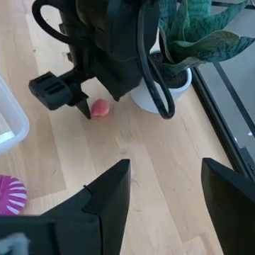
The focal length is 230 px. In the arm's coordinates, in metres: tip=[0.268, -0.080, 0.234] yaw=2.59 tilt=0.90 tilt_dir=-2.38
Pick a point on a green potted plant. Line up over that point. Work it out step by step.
Green potted plant: at (192, 35)
Spot straight below the gripper: (97, 224)
Error right in the image ≈ 0.094 m
Error up in the image ≈ 0.244 m
Image right, in the arm's axes = (cos(yaw), sin(yaw)) = (cos(2.59), sin(2.59)) = (-0.852, 0.524)
Image up, in the arm's axes = (-sin(yaw), cos(yaw)) = (-0.524, -0.852)
Move = error right × image right + error up × image up = 0.094 × (-0.852, 0.524) + 0.244 × (-0.524, -0.852) = (-0.208, -0.159) m
Goal = tip + move = (0.268, -0.080) + (-0.208, -0.159) = (0.060, -0.239) m
Length of the move = √((-0.208)² + (-0.159)²) = 0.262 m
Lined up before moving (within 0.02 m)? 0.262 ≥ 0.02, so no
